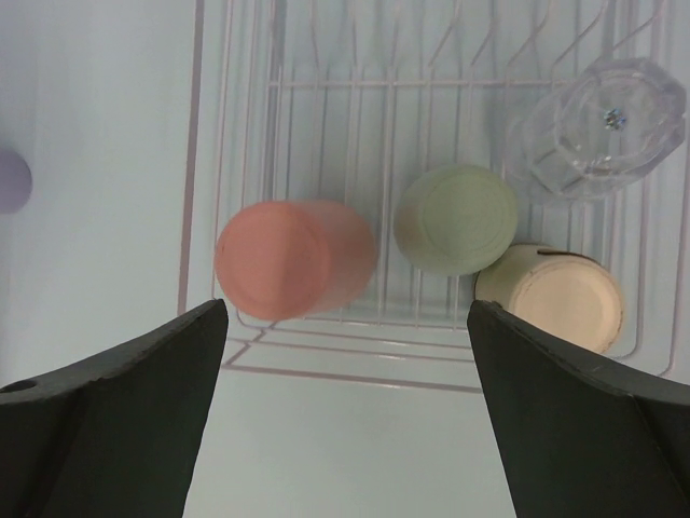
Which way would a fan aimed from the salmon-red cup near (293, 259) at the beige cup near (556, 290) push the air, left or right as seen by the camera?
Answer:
right
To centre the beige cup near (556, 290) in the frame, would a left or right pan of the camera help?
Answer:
right
